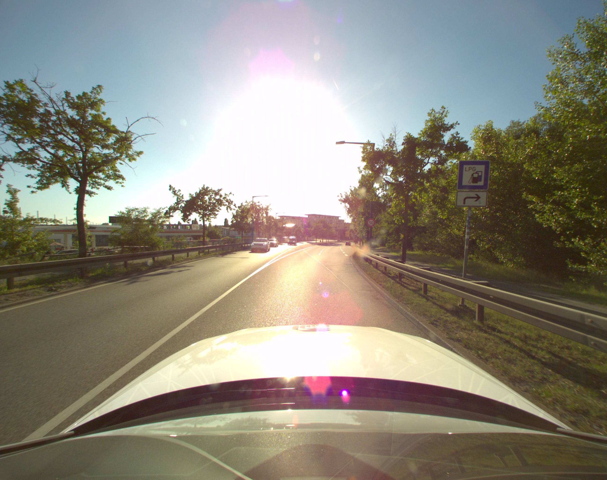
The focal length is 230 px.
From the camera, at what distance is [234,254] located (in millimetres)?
20983

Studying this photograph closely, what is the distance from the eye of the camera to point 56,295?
19.5ft

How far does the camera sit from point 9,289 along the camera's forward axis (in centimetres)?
587

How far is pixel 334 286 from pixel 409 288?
2279 millimetres

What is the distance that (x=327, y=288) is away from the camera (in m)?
7.21

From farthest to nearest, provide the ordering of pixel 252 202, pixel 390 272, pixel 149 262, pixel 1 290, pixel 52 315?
pixel 252 202 > pixel 149 262 > pixel 390 272 > pixel 1 290 > pixel 52 315

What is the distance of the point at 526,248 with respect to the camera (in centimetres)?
926

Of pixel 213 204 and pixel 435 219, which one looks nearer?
pixel 435 219

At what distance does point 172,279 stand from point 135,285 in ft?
4.30

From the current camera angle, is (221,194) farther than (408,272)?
Yes

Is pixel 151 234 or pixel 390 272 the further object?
pixel 151 234

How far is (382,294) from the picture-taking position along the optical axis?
6.26 m

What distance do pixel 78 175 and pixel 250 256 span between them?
41.5 ft

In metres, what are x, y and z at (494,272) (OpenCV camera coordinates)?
(7.73, 1.40, 9.39)

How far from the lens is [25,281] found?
23.9 ft

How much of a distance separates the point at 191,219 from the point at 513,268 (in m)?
20.5

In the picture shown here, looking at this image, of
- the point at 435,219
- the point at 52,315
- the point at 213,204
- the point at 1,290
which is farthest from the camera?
the point at 213,204

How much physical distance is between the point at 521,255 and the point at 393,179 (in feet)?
20.3

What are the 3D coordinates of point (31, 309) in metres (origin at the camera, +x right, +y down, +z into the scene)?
(-5.90, 1.49, 4.85)

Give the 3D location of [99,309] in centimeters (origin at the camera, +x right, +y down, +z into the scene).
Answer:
(-446, 149, 485)

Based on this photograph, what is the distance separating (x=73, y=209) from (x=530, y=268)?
1754cm

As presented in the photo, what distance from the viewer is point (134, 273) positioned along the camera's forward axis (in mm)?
9224

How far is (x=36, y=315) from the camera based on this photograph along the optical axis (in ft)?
14.7
